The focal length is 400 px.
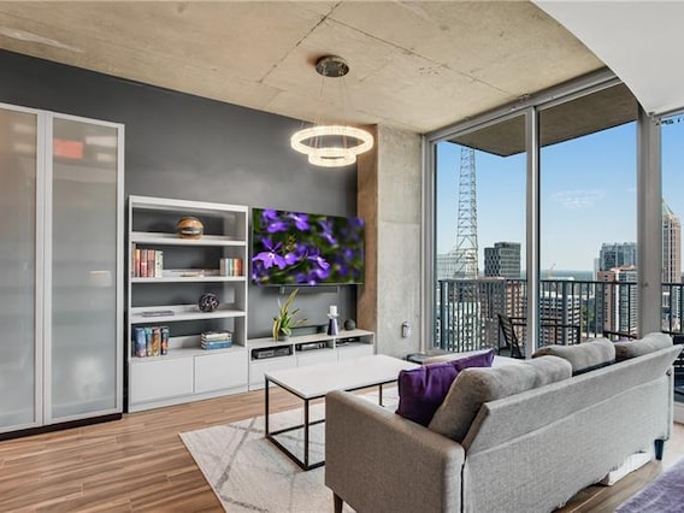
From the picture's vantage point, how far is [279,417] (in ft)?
11.0

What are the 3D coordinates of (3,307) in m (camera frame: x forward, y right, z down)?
(2.98, -2.49, 0.38)

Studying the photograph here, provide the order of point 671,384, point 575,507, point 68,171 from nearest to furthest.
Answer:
point 575,507 < point 671,384 < point 68,171

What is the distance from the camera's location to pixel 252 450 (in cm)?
274

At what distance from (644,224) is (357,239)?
114 inches

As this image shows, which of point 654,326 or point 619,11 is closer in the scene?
point 619,11

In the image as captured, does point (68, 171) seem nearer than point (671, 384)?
No

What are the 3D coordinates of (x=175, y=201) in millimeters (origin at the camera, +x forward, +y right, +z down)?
(3766, -1553, -511)

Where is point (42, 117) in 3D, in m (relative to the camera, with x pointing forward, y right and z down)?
(3.10, -2.29, -1.06)

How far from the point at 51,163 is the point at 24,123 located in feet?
1.05

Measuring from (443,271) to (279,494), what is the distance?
3786mm

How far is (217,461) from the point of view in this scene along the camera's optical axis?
8.51 ft

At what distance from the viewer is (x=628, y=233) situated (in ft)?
11.7

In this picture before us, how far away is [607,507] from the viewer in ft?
6.73

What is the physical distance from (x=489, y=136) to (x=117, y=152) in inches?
157

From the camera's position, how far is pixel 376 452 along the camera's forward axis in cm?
173

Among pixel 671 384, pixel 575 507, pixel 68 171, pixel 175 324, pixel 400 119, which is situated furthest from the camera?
pixel 400 119

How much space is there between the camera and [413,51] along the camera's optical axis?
10.8 ft

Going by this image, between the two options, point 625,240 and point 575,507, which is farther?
point 625,240

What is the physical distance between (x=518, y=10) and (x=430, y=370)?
2.51 metres

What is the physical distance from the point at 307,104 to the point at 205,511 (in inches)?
150

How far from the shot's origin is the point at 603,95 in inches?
147

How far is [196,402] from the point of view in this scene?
3778 mm
